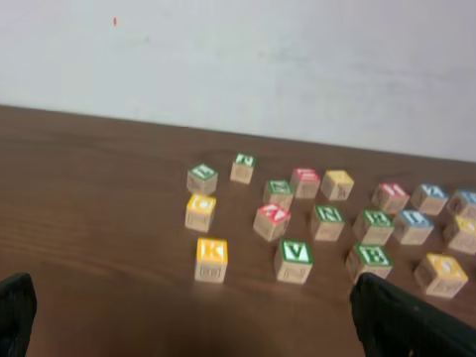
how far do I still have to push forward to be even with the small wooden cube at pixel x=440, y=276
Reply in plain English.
The along-axis distance from the fingertips to the small wooden cube at pixel x=440, y=276 works out to 17.4 cm.

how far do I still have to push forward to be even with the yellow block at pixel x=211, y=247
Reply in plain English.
The along-axis distance from the fingertips to the yellow block at pixel x=211, y=247 works out to 19.0 cm.

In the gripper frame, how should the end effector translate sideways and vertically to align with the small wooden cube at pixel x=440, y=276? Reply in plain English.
To line the gripper up with the small wooden cube at pixel x=440, y=276 in its own frame, it should move 25.1 cm to the right and 15.6 cm down.

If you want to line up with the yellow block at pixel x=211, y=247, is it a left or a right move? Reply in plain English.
To center on the yellow block at pixel x=211, y=247, the arm must translate right.

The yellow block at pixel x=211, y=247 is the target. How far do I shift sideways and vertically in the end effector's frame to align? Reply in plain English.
The alignment correction needed for the yellow block at pixel x=211, y=247 in the tool frame is 2.1 cm to the right and 13.3 cm down.

